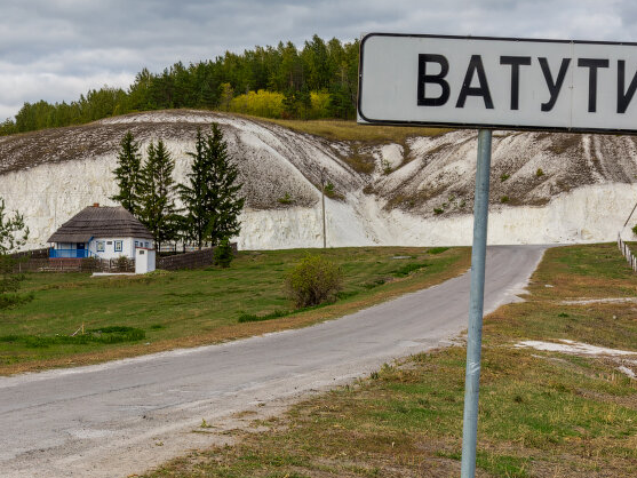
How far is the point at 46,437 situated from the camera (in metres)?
12.0

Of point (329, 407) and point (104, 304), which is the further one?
point (104, 304)

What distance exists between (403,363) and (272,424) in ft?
28.5

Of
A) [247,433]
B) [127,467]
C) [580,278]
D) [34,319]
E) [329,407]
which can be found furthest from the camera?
[580,278]

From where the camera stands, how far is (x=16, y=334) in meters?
39.3

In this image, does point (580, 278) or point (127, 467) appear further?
point (580, 278)

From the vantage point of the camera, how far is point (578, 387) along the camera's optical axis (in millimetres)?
19930

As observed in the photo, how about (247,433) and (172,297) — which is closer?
(247,433)

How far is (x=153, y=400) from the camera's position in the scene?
1592 cm

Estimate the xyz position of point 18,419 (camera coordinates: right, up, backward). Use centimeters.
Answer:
(-490, -296, -1348)

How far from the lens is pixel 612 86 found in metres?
4.90

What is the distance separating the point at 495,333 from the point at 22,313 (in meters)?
31.0

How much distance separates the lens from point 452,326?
102ft

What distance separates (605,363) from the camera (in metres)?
25.2

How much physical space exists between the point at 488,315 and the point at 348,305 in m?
8.00

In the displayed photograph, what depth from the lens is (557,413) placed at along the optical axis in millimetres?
16115

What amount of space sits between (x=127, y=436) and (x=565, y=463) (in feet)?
20.7

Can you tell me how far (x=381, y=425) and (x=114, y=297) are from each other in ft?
146

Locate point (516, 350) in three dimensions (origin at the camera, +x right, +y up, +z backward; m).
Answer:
(5.67, -3.21, -25.32)

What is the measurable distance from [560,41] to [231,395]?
13.0 m

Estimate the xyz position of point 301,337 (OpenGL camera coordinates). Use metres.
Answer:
(-0.61, -3.31, -28.44)

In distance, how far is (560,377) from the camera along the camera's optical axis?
68.9 ft

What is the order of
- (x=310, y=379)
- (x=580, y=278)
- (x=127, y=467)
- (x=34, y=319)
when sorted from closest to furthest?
1. (x=127, y=467)
2. (x=310, y=379)
3. (x=34, y=319)
4. (x=580, y=278)
